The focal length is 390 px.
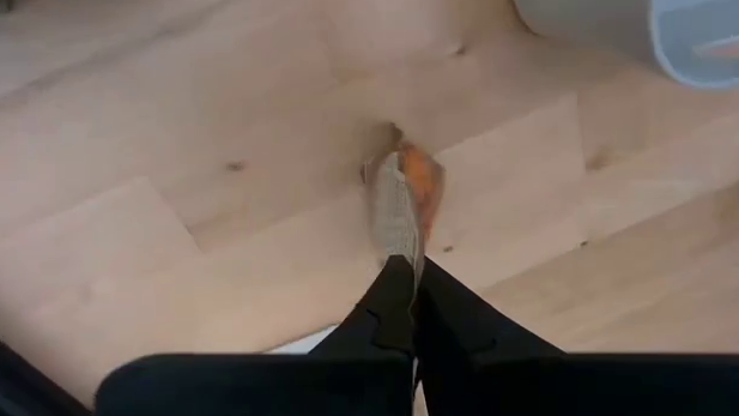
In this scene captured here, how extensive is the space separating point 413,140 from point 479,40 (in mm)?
50

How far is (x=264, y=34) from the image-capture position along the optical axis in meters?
0.148

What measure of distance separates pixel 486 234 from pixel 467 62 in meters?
0.091

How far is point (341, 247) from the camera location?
0.197 m

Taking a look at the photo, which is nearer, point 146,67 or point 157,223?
point 146,67

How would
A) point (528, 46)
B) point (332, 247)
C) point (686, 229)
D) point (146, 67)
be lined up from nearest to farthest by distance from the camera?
point (146, 67), point (528, 46), point (332, 247), point (686, 229)

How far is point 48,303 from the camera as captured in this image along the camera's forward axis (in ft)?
0.599

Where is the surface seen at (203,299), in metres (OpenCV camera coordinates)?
(-0.085, 0.046, 0.197)

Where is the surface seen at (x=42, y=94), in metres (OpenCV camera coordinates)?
(-0.122, -0.042, 0.143)

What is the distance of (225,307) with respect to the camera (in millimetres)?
201

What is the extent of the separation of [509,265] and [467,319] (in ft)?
0.551

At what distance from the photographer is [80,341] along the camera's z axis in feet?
0.640

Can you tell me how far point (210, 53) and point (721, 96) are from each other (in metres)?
0.247

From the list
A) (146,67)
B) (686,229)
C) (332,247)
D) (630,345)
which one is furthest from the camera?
(630,345)

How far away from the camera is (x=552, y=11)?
5.41 inches

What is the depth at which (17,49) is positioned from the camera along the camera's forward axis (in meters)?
0.136

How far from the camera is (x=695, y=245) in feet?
0.802

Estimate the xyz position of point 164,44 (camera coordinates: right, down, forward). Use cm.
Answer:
(-7.6, -6.0, 14.3)

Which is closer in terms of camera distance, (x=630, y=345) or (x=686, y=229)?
(x=686, y=229)

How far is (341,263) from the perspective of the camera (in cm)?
20.2

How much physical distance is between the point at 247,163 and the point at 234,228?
33 mm

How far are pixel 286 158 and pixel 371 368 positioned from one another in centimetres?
14.6

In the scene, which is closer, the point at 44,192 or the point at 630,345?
the point at 44,192
